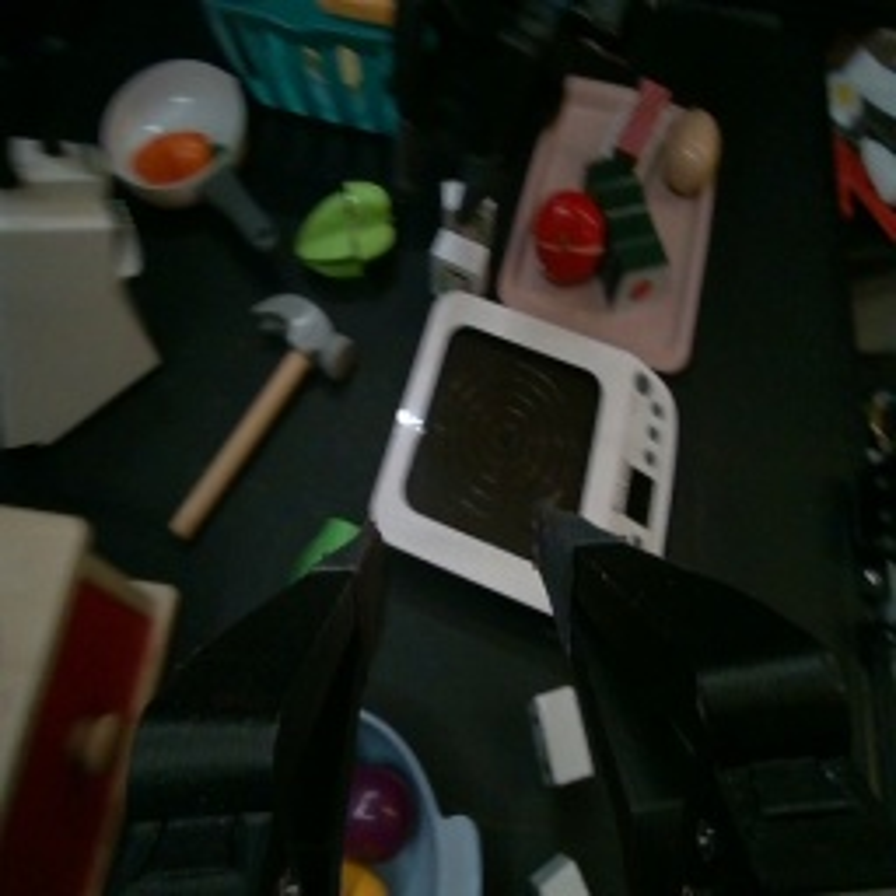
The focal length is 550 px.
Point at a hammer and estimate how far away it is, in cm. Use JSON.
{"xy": [271, 407], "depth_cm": 38.7}
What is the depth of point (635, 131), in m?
0.448
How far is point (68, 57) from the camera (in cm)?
51.3
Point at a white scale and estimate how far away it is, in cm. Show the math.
Position in the image: (526, 439)
Opposite edges: (399, 410), (667, 514)
Size in the image = √((667 - 399)² + (514 - 410)²) = 287 px
Physical size ≈ 18.3 cm
Depth = focal length × physical size / size in the image = 550 × 18.3 / 287 = 35.1 cm
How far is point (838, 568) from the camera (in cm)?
37.1
